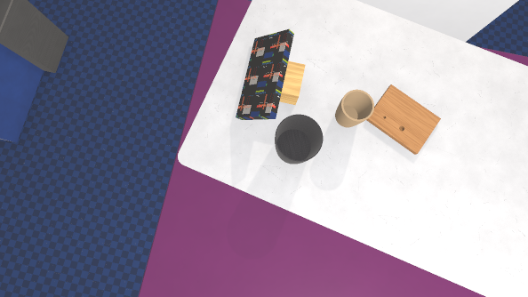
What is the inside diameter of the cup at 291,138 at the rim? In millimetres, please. 74 millimetres.
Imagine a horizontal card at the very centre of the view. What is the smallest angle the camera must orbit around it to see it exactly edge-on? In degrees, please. 80°.
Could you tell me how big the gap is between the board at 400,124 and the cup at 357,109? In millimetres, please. 11 millimetres.
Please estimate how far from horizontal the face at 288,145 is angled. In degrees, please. 0°.
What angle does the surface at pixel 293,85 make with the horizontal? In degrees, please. 0°.
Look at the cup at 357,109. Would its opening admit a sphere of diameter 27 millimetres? Yes.
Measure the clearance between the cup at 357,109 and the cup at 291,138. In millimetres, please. 53 millimetres.
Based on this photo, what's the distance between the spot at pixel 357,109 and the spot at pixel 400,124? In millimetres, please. 83 millimetres.
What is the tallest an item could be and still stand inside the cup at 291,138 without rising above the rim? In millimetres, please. 80 millimetres.
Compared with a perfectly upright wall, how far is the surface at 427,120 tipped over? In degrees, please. 90°.
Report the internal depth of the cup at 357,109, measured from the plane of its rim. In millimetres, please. 67 millimetres.
